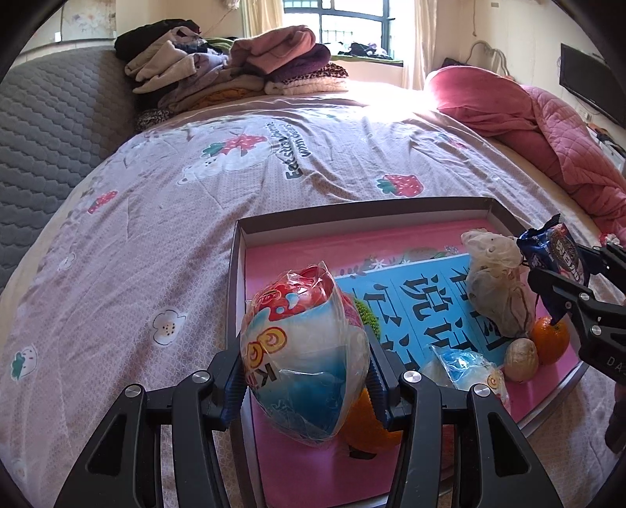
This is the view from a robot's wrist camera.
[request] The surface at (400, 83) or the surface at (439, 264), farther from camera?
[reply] the surface at (400, 83)
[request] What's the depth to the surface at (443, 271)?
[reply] 0.191 m
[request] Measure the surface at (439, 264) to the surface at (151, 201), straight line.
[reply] 0.360 m
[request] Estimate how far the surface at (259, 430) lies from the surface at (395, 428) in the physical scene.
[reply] 0.090 m
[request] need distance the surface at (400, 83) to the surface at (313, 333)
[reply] 3.118 m
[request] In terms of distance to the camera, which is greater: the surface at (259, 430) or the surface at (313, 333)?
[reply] the surface at (259, 430)
